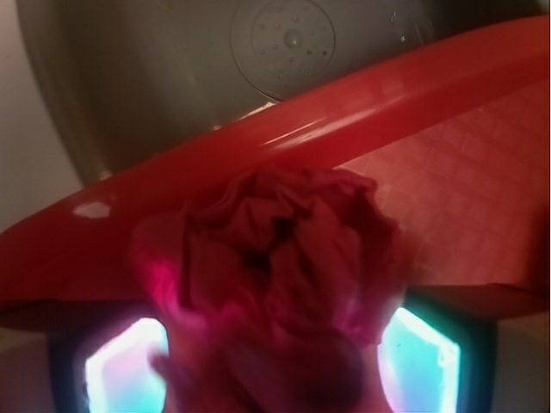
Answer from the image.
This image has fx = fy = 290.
### Tell me the distance from the camera to the point at (381, 188). Answer in m. Just the number.
0.076

### depth from camera for the point at (457, 177)
Answer in m. Just the number.
0.077

### Please report the distance between the lens and the point at (415, 253). Answer in m. Just the number.
0.078

### How much is the distance from the point at (457, 177) to the point at (415, 253), in m? Just the number.
0.025

### Looking at this photo, what's the depth of the point at (530, 111), in m? Just the number.
0.077

